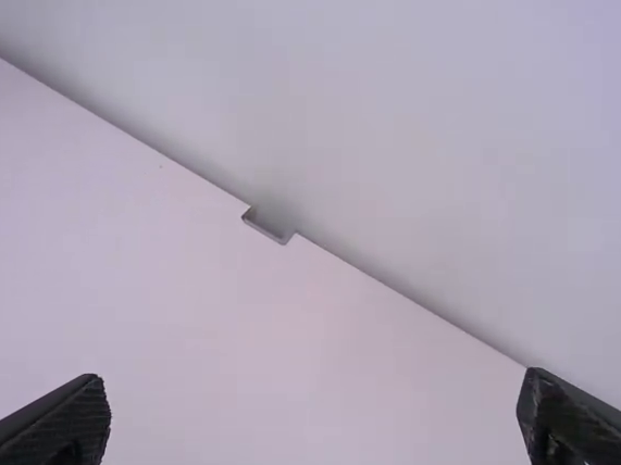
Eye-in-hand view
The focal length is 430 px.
Q1. Give me the range from the camera to point 512,329. Tell me briefly.
A1. I'd say 51.0 centimeters.

Q2. the depth at point 143,273? Tell me briefly.
A2. Point 143,273 sits about 42.4 centimeters away.

Q3. How far into the scene is point 292,276, counting from the camera? Tell me briefly.
A3. Point 292,276 sits about 48.7 centimeters away.

Q4. Please verify whether the lens is less than 60 centimeters from point 221,344. Answer yes or no.
A4. Yes.

